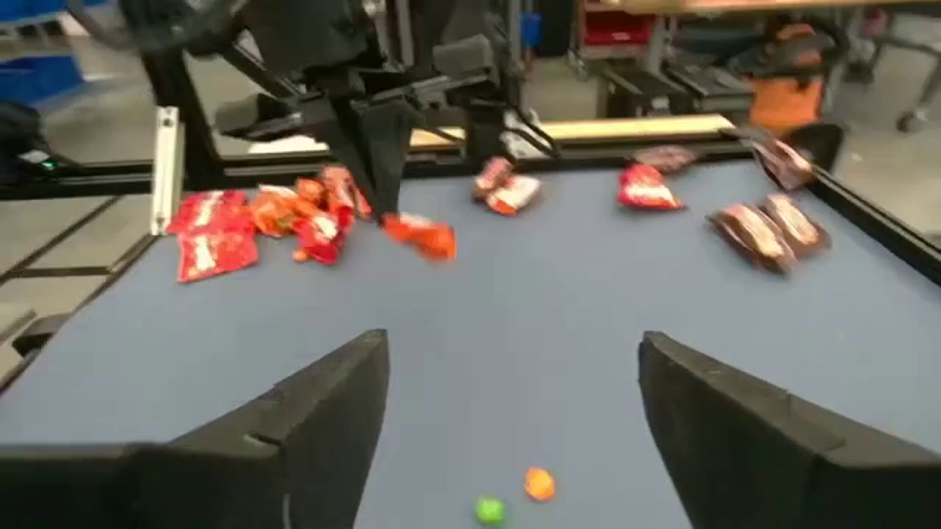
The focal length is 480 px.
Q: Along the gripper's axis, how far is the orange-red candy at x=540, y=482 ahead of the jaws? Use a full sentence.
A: Projected onto the approach axis, the distance from the fingertips to the orange-red candy at x=540, y=482 comes to 10.6 cm.
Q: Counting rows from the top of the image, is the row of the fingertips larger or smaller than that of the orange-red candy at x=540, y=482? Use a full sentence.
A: The row number is smaller for the fingertips.
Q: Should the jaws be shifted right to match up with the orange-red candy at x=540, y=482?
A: yes
